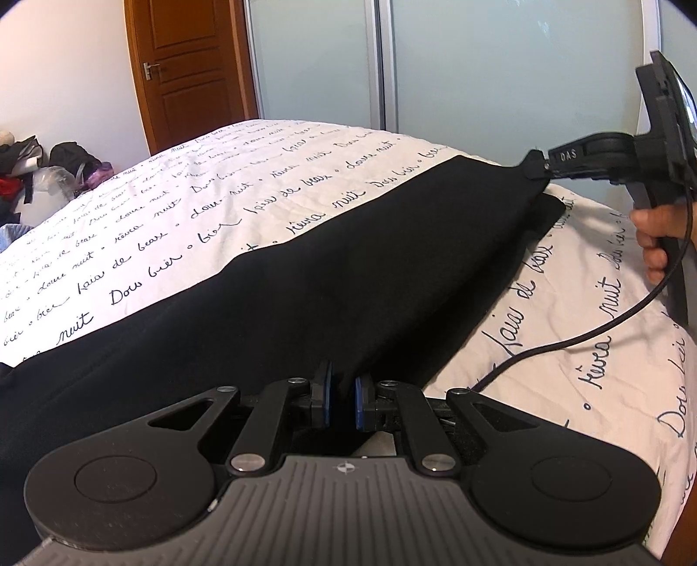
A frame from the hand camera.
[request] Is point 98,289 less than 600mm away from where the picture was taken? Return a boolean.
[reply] True
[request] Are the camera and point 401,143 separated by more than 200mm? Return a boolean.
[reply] True
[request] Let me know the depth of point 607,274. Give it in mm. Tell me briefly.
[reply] Seen from the camera, point 607,274 lies at a depth of 195mm.
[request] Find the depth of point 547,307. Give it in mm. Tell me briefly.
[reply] The depth of point 547,307 is 190mm.
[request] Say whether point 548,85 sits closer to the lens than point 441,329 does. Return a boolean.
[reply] False
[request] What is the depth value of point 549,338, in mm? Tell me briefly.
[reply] The depth of point 549,338 is 171mm.
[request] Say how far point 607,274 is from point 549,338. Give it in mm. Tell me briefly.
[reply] The segment joining point 607,274 and point 549,338 has a length of 93mm.
